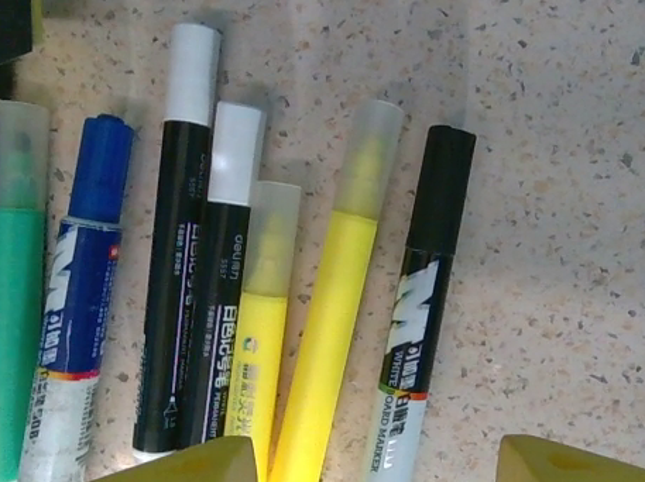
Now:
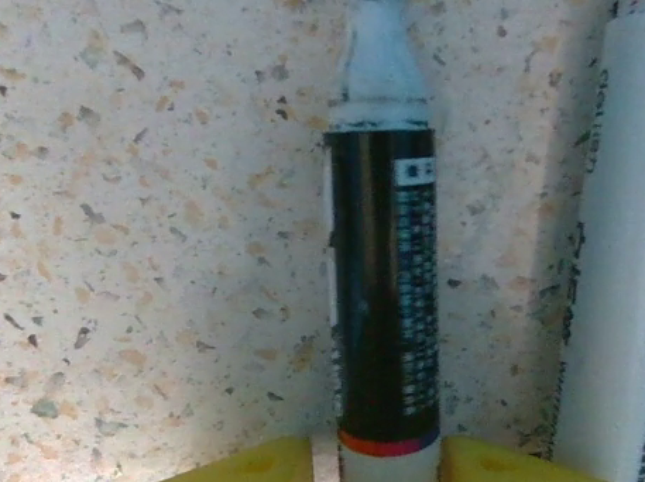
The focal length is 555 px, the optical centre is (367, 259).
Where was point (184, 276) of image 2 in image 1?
out of view
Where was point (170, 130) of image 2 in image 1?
out of view
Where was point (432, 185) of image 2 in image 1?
out of view
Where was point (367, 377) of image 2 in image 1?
out of view
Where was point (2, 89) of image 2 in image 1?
out of view
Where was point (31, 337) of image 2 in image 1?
out of view
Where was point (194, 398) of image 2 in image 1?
out of view
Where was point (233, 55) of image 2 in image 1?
out of view
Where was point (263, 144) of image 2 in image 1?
out of view
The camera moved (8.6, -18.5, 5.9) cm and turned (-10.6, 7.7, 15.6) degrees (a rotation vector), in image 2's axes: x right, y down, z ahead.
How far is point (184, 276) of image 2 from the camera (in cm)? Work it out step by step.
Match in image 1: out of view, so can't triangulate
Estimated depth ≈ 8.6 cm
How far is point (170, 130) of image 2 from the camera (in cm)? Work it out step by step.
Match in image 1: out of view, so can't triangulate
Estimated depth ≈ 8.1 cm
